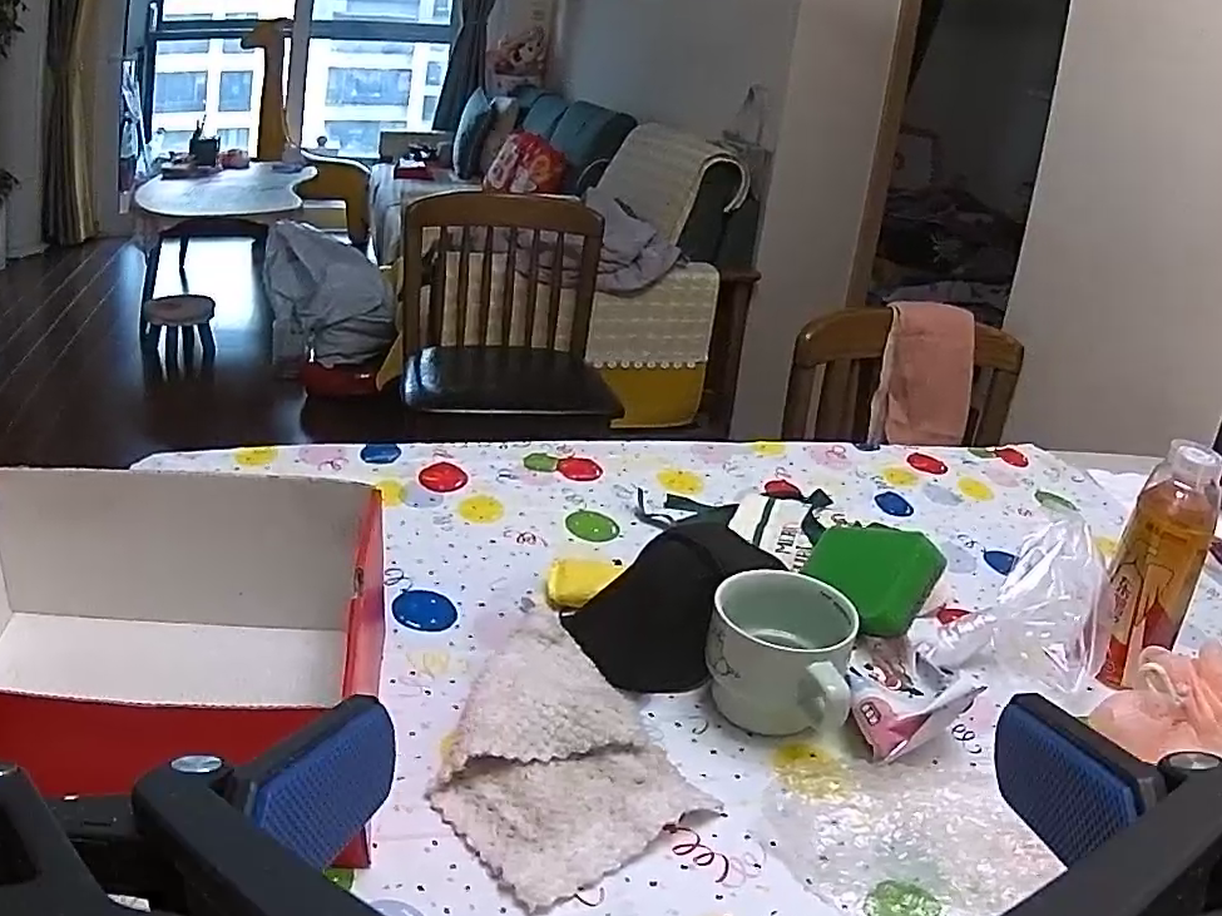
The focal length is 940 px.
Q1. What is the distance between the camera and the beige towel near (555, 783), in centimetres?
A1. 47.4 cm

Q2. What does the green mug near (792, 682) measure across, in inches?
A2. 3.1 in

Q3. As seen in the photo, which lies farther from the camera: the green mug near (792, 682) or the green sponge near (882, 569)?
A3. The green sponge

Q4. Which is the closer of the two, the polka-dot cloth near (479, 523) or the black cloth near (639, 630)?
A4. The black cloth

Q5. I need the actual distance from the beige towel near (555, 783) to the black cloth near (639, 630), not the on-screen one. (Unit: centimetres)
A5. 11.5 cm

